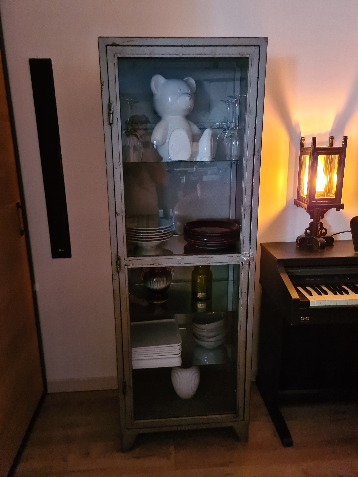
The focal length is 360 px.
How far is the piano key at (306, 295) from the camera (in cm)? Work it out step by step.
Edge pixels: (300, 286), (314, 306)
True span ≈ 10.8 cm
Span in the image = √((314 - 300)² + (306 - 286)²) = 24 px
Distance = focal length · true span / span in the image = 360 · 10.8 / 24 = 162.0 cm
